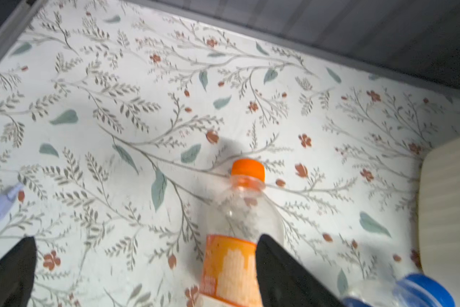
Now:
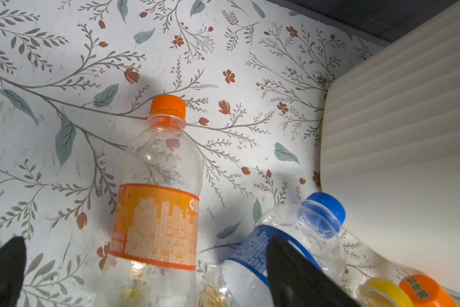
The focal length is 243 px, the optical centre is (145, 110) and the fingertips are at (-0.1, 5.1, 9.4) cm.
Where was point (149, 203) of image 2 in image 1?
[236, 254]
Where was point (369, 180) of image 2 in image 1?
out of view
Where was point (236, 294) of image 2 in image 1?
out of view
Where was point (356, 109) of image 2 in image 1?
out of view
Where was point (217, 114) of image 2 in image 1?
[294, 177]
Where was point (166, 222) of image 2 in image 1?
[252, 274]
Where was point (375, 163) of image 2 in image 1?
out of view
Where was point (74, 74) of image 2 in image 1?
[165, 134]
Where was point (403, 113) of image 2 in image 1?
out of view
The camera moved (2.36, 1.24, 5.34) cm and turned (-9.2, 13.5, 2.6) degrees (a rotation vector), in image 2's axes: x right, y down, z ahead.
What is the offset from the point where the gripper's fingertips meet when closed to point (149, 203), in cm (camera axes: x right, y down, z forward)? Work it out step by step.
Same point in image 1: (236, 254)
Lens distortion: small
With the camera's turn undone = (236, 254) rotated by (9.2, -13.5, -2.6) degrees = (175, 197)
Disparity in x = 175 - 149 = 26 px
Pixels from centre = 175 - 145 = 30 px
Depth = (focal length * move right - pixels from centre * move ahead) / disparity = (243 * 2.36 - 30 * 5.34) / 26 = (573.48 - 160.2) / 26 = 413.28 / 26 = 15.9 cm
Right of the camera: about 0.3 cm
Down from the camera: about 5.6 cm
From the fingertips = (right, down, depth) - fingertips = (0.3, 5.6, 15.9) - (-0.1, 5.1, 9.4) = (0.4, 0.5, 6.5) cm
Is that point where the fingertips would close? no
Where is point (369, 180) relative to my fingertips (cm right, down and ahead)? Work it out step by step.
Same point in image 1: out of view, so can't triangulate
Depth: about 20.6 cm
Right of the camera: about 19.1 cm
Down from the camera: about 5.5 cm
From the fingertips = (right, down, depth) - fingertips = (19.1, 5.5, 20.6) - (-0.1, 5.1, 9.4) = (19.2, 0.4, 11.2) cm
Is that point where the fingertips would close? no
